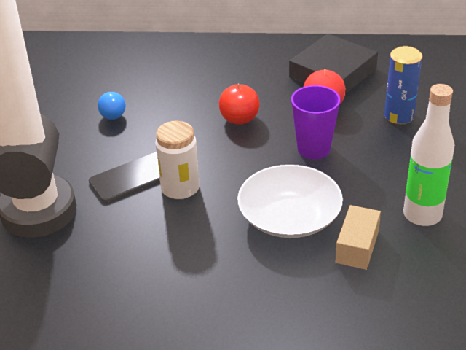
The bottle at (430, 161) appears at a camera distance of 1.19 meters.
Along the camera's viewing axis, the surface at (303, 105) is 1.40 meters out.
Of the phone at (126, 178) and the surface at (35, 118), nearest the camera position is the surface at (35, 118).
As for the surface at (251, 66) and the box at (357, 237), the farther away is the surface at (251, 66).
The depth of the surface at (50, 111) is 1.54 meters.
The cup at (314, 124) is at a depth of 1.35 meters.
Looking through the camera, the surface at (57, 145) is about 1.27 meters away.
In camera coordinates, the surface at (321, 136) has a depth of 1.37 meters.
